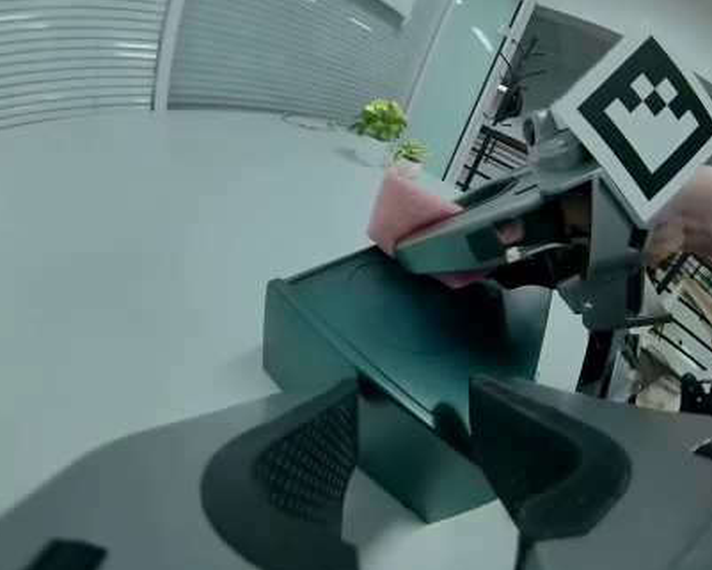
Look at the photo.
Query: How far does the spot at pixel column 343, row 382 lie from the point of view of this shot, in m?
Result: 0.100 m
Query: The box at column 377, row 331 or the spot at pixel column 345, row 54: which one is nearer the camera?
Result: The box at column 377, row 331
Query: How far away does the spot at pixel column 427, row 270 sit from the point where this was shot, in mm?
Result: 162 mm
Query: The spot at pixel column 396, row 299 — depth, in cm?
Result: 15.1 cm
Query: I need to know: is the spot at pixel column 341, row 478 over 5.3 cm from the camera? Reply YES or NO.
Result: YES
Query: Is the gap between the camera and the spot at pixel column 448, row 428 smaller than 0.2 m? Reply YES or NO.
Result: YES
